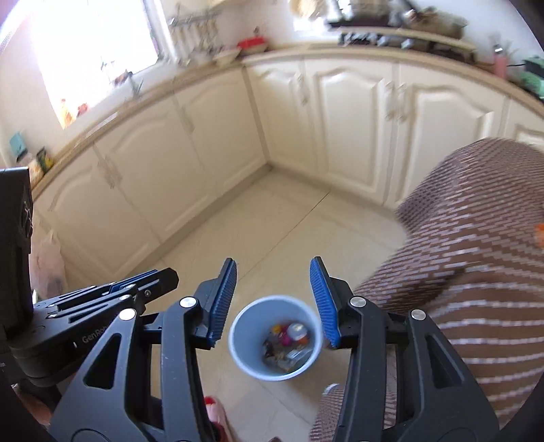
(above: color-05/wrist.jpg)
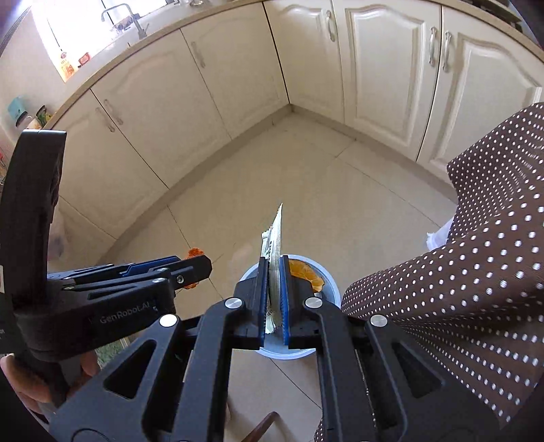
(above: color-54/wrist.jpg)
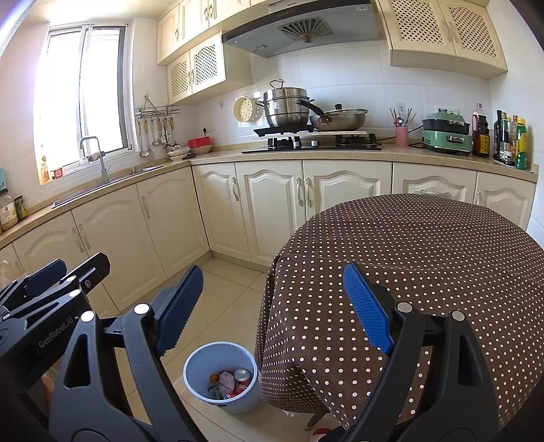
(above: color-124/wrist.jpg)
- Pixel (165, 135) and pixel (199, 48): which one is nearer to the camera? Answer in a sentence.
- Of the two, pixel (165, 135) and pixel (199, 48), the one nearest the camera is pixel (199, 48).
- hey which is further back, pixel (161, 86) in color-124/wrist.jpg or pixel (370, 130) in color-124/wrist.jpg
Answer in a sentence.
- Comparing how far pixel (161, 86) in color-124/wrist.jpg and pixel (370, 130) in color-124/wrist.jpg are from the camera, the farther is pixel (161, 86) in color-124/wrist.jpg.
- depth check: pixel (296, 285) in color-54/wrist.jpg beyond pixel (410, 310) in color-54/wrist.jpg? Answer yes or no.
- no
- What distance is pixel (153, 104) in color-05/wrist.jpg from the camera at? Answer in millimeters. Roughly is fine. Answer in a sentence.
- The photo places pixel (153, 104) in color-05/wrist.jpg at a depth of 721 mm.
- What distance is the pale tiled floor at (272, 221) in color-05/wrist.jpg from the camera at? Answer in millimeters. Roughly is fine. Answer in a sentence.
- Along the camera's viewing axis, the pale tiled floor at (272, 221) in color-05/wrist.jpg is 1100 mm out.
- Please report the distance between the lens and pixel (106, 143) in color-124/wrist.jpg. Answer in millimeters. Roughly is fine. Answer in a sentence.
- The distance from the camera to pixel (106, 143) in color-124/wrist.jpg is 1249 mm.
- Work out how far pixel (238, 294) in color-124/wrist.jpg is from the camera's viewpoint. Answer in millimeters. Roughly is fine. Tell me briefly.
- The depth of pixel (238, 294) in color-124/wrist.jpg is 1168 mm.
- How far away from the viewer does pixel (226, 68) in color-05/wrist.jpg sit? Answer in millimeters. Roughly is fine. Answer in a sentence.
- The estimated depth of pixel (226, 68) in color-05/wrist.jpg from the camera is 885 mm.
